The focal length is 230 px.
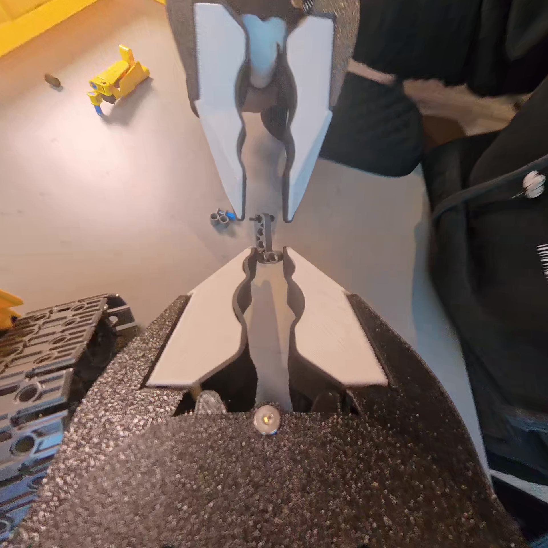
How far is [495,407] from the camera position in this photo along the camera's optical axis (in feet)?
0.565

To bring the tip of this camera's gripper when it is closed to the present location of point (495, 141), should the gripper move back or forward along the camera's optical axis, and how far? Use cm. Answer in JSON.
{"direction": "forward", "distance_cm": 4.6}

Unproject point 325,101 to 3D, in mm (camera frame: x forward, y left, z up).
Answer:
(126, -28, 95)

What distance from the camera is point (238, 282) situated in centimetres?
10.3

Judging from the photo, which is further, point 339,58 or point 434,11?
point 434,11

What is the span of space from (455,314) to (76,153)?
0.336 m

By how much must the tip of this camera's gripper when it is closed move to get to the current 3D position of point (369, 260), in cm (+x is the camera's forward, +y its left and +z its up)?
(5.7, -8.7, -0.2)

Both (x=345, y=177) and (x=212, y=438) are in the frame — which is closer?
(x=212, y=438)

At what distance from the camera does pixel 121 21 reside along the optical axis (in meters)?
0.256

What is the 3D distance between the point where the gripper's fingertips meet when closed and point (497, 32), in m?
0.320

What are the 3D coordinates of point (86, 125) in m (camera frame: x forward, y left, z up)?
(0.204, 0.166, 0.132)

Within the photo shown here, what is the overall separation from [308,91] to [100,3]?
32.9cm

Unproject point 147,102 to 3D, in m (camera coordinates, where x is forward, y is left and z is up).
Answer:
(0.225, 0.124, 0.168)

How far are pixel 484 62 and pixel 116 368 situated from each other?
1.344 feet

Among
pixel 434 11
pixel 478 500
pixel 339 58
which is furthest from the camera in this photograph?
pixel 434 11

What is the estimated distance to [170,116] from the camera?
0.225 metres

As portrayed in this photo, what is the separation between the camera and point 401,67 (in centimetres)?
26.2

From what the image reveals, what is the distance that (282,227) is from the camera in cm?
20.5

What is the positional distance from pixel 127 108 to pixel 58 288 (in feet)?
0.587

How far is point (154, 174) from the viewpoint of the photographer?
0.656 ft

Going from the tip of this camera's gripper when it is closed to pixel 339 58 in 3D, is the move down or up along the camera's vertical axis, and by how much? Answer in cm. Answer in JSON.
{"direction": "up", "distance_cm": 10.0}

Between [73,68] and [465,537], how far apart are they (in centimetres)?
38.0

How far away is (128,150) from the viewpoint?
0.204m

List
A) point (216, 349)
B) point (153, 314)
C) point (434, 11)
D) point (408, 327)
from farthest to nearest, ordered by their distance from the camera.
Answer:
point (434, 11)
point (408, 327)
point (153, 314)
point (216, 349)

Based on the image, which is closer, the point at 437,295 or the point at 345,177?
the point at 437,295

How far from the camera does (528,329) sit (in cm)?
14.0
